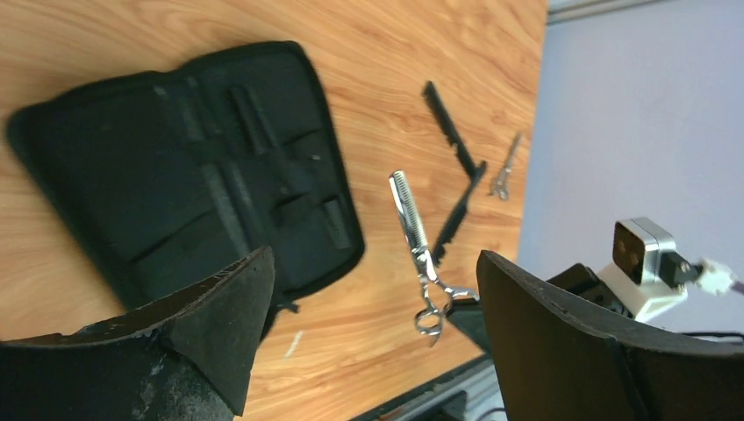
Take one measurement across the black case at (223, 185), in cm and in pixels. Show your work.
Actual size ≈ 21.1 cm
Edges: (68, 227), (340, 155)
Apparent size = √((340 − 68)² + (227 − 155)²) = 281 px
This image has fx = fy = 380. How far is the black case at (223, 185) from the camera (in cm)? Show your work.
Distance from the camera = focal length × actual size ÷ apparent size = 380 × 21.1 ÷ 281 = 28.5 cm
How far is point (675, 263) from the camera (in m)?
0.267
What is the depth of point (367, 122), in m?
0.417
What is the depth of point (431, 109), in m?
0.503
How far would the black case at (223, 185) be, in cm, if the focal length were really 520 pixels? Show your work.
Distance from the camera = focal length × actual size ÷ apparent size = 520 × 21.1 ÷ 281 = 39.0 cm
